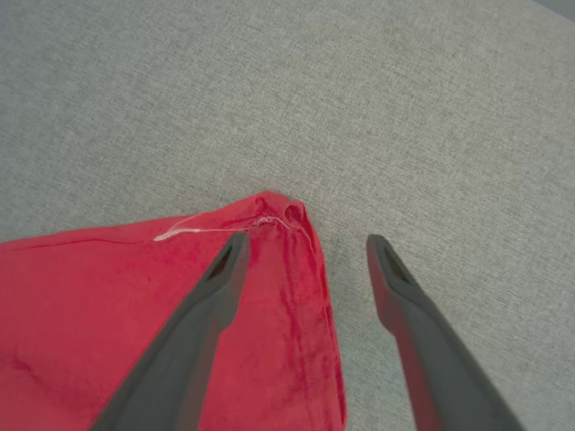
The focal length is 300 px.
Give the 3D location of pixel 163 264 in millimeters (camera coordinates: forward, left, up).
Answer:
(156, 65, -26)

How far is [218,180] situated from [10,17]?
6.49 inches

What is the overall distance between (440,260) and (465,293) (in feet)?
0.075

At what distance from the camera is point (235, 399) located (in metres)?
0.156

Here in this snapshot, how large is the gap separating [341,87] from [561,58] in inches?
5.37

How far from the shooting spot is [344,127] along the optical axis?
0.161 m

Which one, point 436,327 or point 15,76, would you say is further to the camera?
point 15,76

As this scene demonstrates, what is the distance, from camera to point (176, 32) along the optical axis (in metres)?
0.165

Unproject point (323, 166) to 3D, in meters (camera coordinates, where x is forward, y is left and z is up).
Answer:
(0.160, -0.020, 0.027)

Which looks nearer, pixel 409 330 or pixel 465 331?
pixel 409 330

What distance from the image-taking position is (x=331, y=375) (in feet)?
0.508

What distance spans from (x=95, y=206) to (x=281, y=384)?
139 mm

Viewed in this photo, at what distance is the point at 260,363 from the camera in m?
0.156

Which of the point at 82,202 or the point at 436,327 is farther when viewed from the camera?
the point at 82,202

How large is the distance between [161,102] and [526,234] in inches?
8.48

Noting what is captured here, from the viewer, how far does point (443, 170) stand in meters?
0.160

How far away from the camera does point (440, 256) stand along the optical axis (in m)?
0.158

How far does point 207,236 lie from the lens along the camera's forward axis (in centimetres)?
15.6

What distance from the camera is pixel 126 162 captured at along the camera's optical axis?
0.163m

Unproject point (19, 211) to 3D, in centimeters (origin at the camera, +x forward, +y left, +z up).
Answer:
(16.6, 15.1, 0.3)
